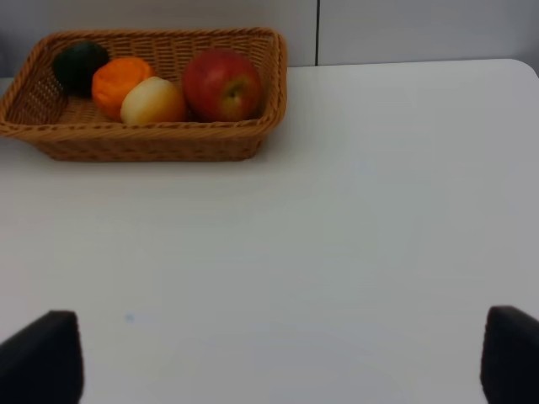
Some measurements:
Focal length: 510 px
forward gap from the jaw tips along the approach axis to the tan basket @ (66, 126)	40 cm
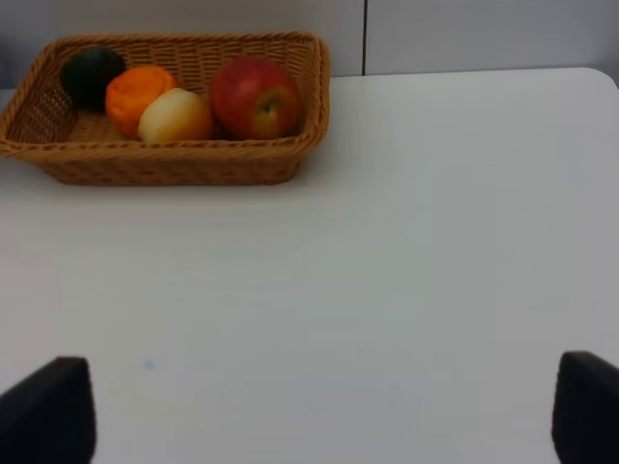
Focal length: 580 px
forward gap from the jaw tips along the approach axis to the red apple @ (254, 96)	43 cm
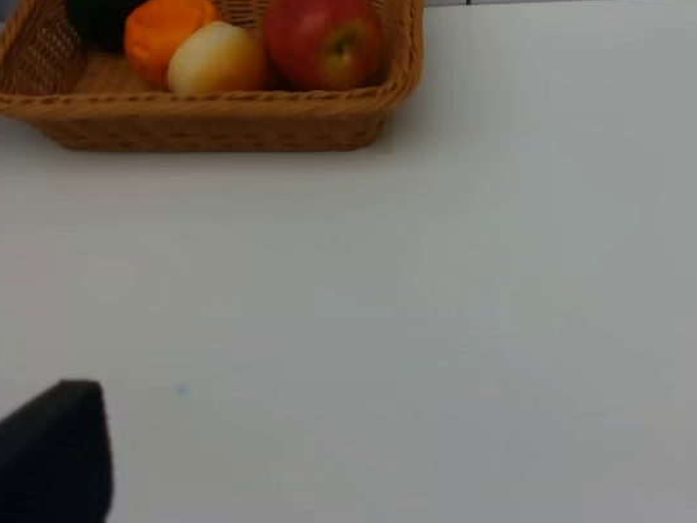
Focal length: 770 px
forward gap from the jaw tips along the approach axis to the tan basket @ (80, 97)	40 cm
